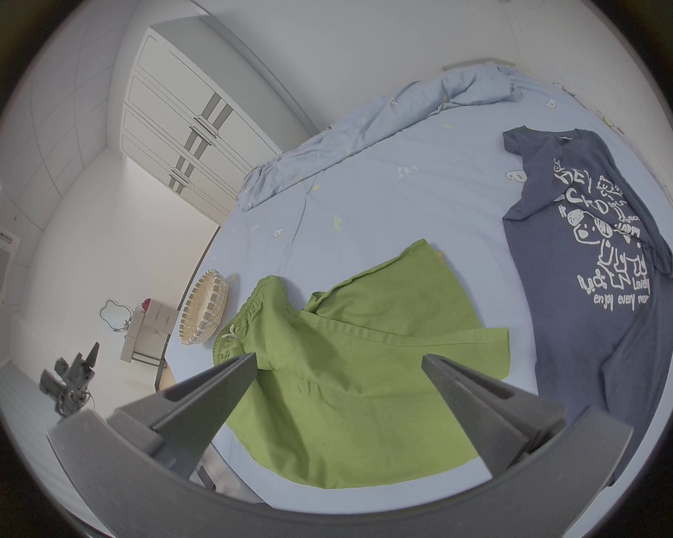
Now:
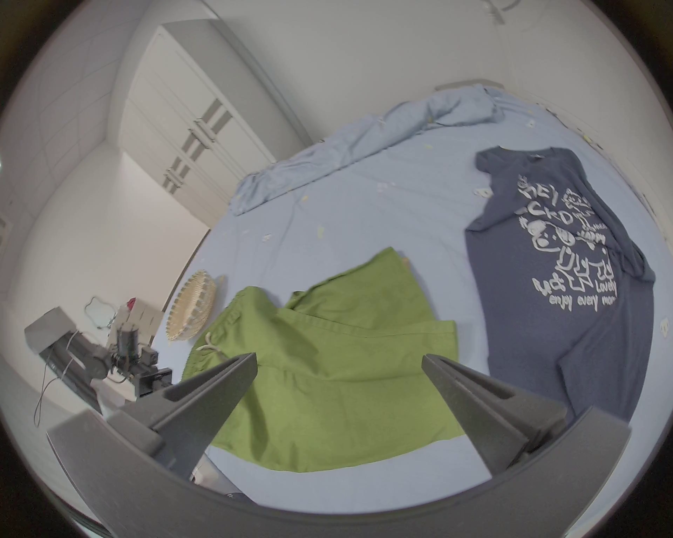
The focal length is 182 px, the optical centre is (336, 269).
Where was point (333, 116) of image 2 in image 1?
[338, 102]
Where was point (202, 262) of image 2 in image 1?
[212, 261]
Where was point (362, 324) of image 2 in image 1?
[396, 331]
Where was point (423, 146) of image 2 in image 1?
[443, 126]
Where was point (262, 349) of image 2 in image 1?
[283, 356]
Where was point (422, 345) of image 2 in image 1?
[470, 356]
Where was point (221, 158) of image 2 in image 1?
[225, 154]
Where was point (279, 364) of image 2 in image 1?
[304, 378]
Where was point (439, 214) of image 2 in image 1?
[472, 201]
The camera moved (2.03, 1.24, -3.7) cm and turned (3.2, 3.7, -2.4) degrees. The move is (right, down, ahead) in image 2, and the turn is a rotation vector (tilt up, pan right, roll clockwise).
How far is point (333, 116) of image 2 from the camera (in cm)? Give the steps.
In image 1: (338, 102)
Lens distortion: too large to triangulate
Estimated depth ≈ 123.7 cm
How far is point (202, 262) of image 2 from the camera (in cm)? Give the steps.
In image 1: (212, 261)
Lens distortion: too large to triangulate
Estimated depth ≈ 86.0 cm
